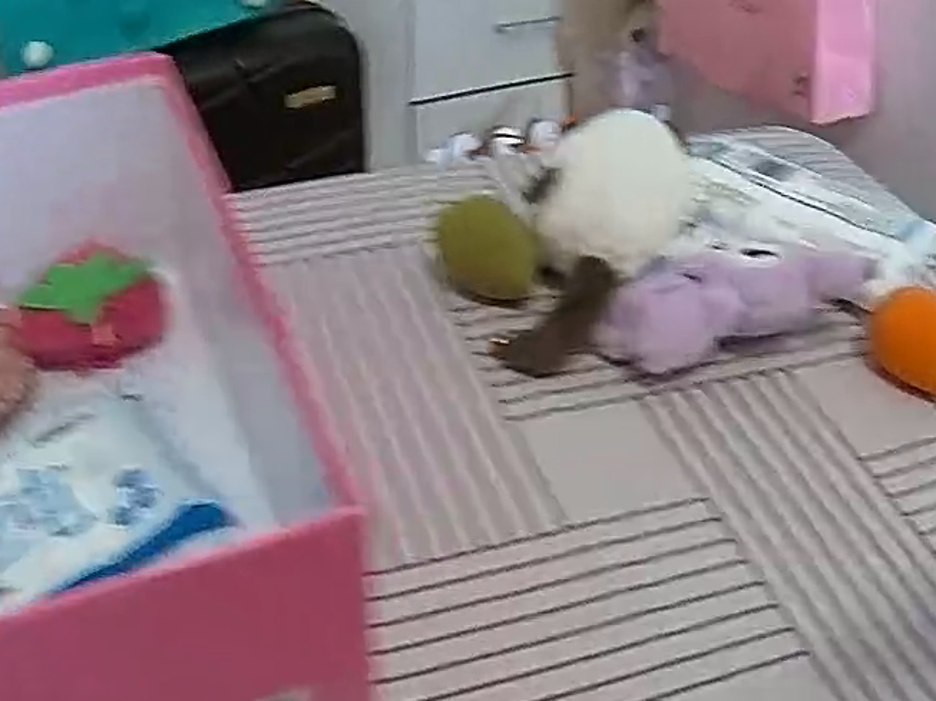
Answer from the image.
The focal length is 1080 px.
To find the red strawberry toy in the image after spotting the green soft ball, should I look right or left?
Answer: Left
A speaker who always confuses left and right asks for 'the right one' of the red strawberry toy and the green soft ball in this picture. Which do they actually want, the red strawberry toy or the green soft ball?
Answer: The red strawberry toy
